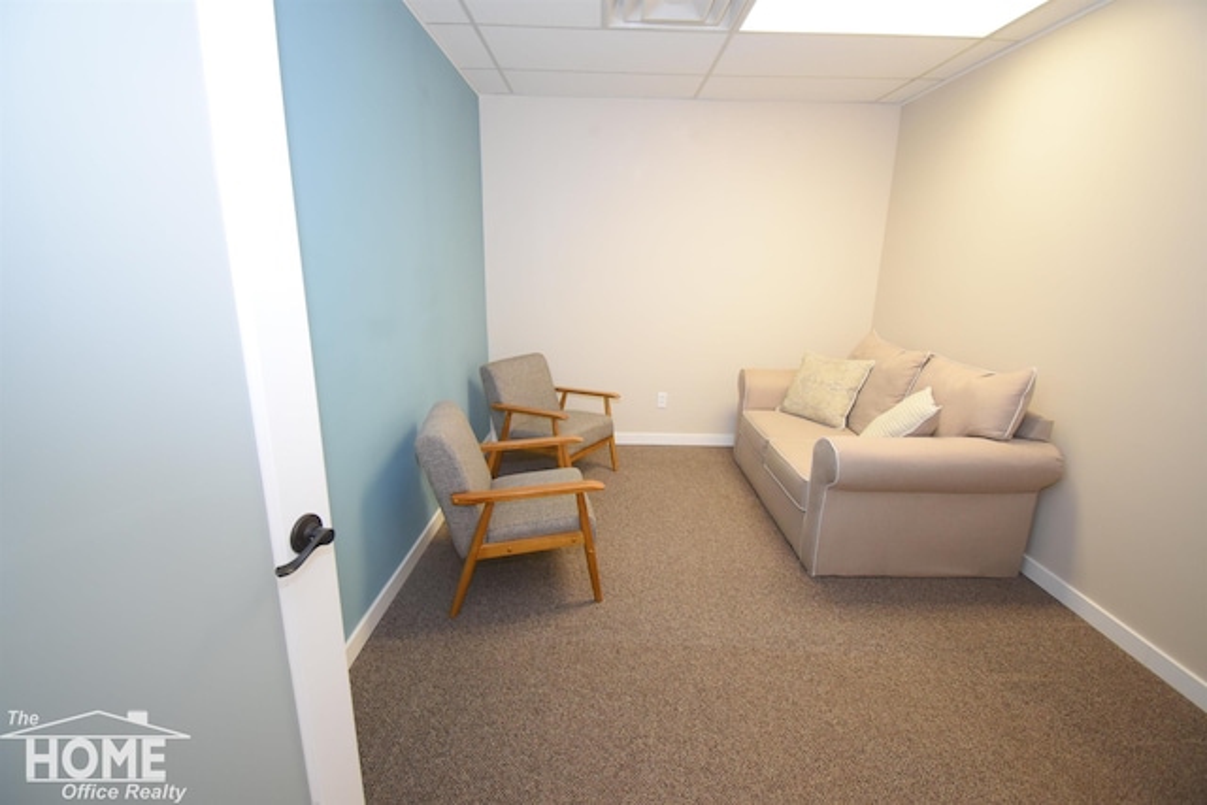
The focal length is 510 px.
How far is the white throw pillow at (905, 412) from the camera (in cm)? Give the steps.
Opposite edges: (859, 436), (935, 399)
True size ≈ 39.7 cm
Size in the image = √((935 - 859)² + (436 - 399)²) = 85 px
Depth = focal length × true size / size in the image = 510 × 39.7 / 85 = 238.2 cm
